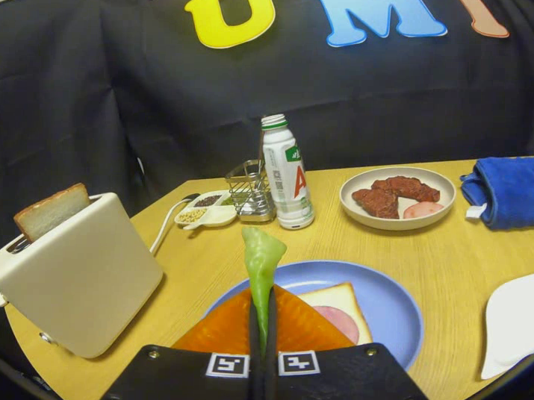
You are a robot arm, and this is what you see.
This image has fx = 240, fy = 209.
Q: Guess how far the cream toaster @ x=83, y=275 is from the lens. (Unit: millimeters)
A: 199 millimeters.
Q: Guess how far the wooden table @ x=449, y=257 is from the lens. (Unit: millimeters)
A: 242 millimeters.
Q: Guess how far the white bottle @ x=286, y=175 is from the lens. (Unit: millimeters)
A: 374 millimeters.
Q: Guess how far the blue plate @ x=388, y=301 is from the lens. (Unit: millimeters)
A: 199 millimeters.
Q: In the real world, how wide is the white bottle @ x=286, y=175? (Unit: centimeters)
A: 5.9 centimeters.
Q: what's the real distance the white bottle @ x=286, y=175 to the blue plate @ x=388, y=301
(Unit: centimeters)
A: 25.1 centimeters.
